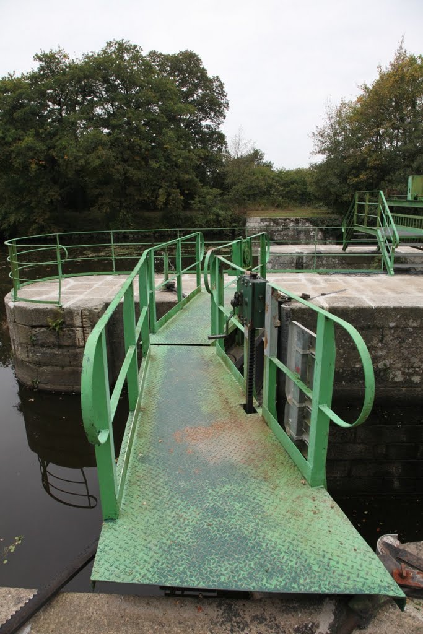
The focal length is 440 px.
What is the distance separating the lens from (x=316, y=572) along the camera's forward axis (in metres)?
2.10

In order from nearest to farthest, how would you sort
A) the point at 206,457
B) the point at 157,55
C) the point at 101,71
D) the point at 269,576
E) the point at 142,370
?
1. the point at 269,576
2. the point at 206,457
3. the point at 142,370
4. the point at 101,71
5. the point at 157,55

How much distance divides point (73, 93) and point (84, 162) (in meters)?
5.07

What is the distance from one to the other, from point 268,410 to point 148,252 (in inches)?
108

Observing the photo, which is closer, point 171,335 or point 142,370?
point 142,370

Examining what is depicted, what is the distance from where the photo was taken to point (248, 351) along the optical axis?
12.5ft

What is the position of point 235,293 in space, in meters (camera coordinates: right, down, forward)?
(0.23, -0.22, 4.09)

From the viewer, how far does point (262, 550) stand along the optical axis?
2221mm

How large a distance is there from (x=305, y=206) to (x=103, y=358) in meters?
36.9

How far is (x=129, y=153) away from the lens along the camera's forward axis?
27125mm

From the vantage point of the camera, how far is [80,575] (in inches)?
154

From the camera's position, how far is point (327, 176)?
2516 cm

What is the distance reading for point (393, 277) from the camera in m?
9.07

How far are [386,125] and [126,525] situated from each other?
973 inches

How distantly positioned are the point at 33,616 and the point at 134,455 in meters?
1.11

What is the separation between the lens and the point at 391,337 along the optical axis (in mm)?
5305

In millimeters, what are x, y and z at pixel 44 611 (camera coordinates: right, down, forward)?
(-815, 1436, 2137)

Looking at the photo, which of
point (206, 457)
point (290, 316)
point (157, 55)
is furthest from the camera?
point (157, 55)

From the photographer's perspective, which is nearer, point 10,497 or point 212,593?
point 212,593

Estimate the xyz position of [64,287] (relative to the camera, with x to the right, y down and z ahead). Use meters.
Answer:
(-2.83, -0.57, 8.45)

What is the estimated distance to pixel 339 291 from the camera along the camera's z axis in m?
6.98

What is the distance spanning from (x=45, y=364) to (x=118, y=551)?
536 centimetres

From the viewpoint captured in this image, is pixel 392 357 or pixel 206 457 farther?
pixel 392 357
